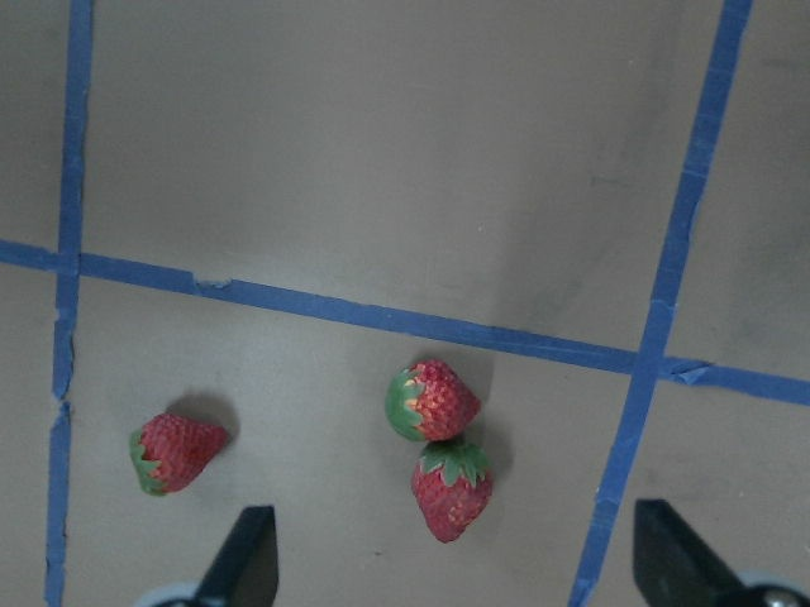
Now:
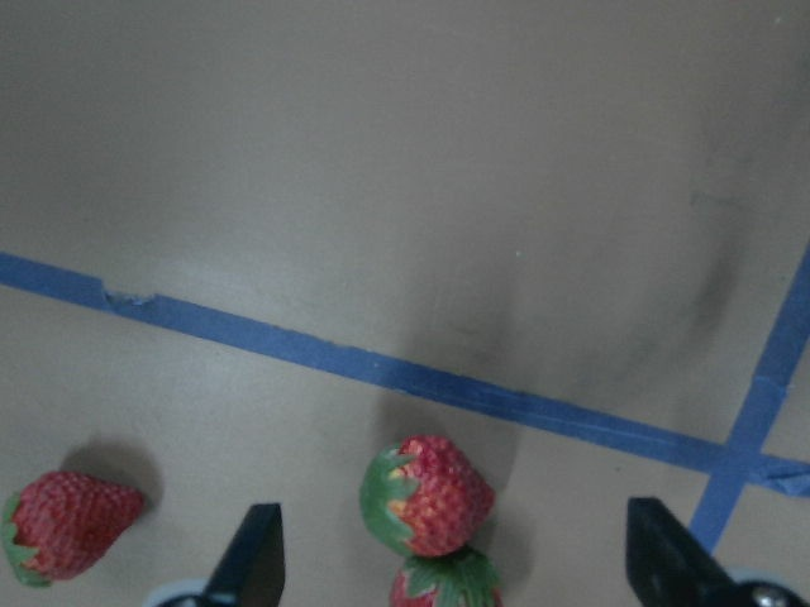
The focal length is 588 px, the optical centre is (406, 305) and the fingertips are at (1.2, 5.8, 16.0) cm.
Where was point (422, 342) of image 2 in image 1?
[419, 296]
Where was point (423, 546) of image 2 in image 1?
[431, 430]
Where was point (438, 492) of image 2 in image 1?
[438, 391]
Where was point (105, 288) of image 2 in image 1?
[195, 278]
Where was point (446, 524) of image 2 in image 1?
[445, 412]
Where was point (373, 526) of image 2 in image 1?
[395, 421]
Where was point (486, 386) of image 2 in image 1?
[467, 324]
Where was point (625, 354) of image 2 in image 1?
[561, 293]
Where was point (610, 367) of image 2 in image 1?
[552, 303]
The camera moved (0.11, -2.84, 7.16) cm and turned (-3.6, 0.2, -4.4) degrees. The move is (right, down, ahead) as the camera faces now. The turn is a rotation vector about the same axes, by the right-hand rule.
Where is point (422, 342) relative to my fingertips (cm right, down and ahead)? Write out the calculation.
Match in image 1: (419, 296)
Lens distortion: small
Without the rotation = (419, 296) rotated by (3.6, -0.2, 4.4) degrees = (419, 260)
Disparity in y = 260 - 342 = -82 px
Pixels from centre = 260 - 305 = -45 px
Depth = (focal length × move down - pixels from centre × move ahead) / disparity = (588 × (-2.84) - (-45) × 7.16) / (-82) = (-1669.92 - (-322.2)) / (-82) = -1347.72 / (-82) = 16.4 cm
Right of the camera = (x - centre x) × depth / focal length = (422 - 406) × 16.4 / 588 = 0.4 cm
Down from the camera = (y - centre y) × depth / focal length = (342 - 305) × 16.4 / 588 = 1.0 cm
Offset = (right, down, depth) - fingertips = (0.4, 1.0, 16.4) - (1.2, 5.8, 16.0) = (-0.8, -4.8, 0.4) cm
Between the fingers? no
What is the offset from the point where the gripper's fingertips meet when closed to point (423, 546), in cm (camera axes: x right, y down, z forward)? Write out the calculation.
Match in image 1: (431, 430)
Lens distortion: small
Without the rotation = (431, 430) rotated by (3.6, -0.2, 4.4) degrees = (421, 393)
Disparity in y = 393 - 546 = -153 px
Pixels from centre = 393 - 305 = 88 px
Depth = (focal length × move down - pixels from centre × move ahead) / disparity = (588 × (-2.84) - 88 × 7.16) / (-153) = (-1669.92 - 630.08) / (-153) = -2300 / (-153) = 15.0 cm
Right of the camera = (x - centre x) × depth / focal length = (423 - 406) × 15.0 / 588 = 0.4 cm
Down from the camera = (y - centre y) × depth / focal length = (546 - 305) × 15.0 / 588 = 6.1 cm
Offset = (right, down, depth) - fingertips = (0.4, 6.1, 15.0) - (1.2, 5.8, 16.0) = (-0.8, 0.3, -1.0) cm
Between the fingers? yes
